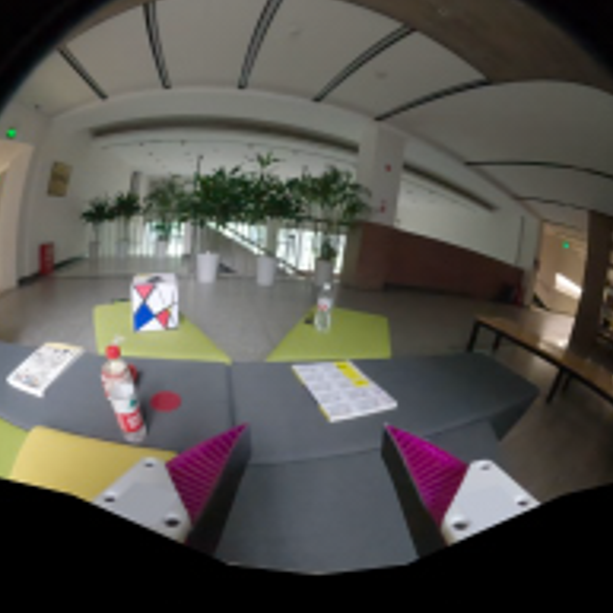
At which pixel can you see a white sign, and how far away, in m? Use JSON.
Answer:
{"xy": [157, 303], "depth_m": 1.058}

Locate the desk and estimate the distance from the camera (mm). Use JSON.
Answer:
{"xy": [281, 414], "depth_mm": 707}

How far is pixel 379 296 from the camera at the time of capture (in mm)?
4562

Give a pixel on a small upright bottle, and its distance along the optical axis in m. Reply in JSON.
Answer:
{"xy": [119, 392], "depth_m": 0.448}

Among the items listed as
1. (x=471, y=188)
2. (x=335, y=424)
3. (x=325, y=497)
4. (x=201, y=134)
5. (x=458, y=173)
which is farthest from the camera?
(x=471, y=188)

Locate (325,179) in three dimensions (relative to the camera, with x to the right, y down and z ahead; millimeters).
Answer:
(274, -1955, 3951)

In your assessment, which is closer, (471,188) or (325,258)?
(325,258)

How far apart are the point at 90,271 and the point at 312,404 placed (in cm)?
498.1

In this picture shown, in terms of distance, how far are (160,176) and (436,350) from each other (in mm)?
7513

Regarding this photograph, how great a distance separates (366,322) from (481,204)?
313.02 inches

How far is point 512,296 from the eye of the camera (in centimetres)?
662.6

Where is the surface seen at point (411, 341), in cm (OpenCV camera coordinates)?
(110.2, 35.9, 277.1)

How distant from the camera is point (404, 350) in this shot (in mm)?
2523

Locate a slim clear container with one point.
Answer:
(322, 300)

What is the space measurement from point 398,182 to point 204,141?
4.46 metres

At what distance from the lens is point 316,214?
4.43m

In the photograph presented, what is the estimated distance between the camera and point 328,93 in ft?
10.52

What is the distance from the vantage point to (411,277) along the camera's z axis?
5373mm

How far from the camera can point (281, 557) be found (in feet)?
0.99

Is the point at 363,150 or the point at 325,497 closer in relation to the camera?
the point at 325,497

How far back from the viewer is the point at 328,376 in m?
0.92

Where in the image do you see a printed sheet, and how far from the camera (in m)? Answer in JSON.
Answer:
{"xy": [344, 392], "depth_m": 0.833}
